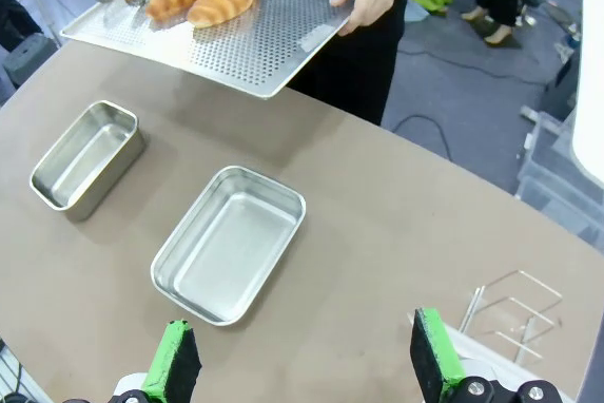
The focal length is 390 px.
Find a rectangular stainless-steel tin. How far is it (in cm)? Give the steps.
Position in the image: (220, 253)
Endpoints: (185, 307), (267, 178)
Apparent size = √((267 − 185)² + (307 − 178)²) = 153 px
True size ≈ 19.3 cm
Depth = focal length × true size / apparent size = 390 × 19.3 / 153 = 49.2 cm
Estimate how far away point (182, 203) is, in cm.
52.5
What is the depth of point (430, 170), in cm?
52.9
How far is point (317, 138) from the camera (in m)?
0.559
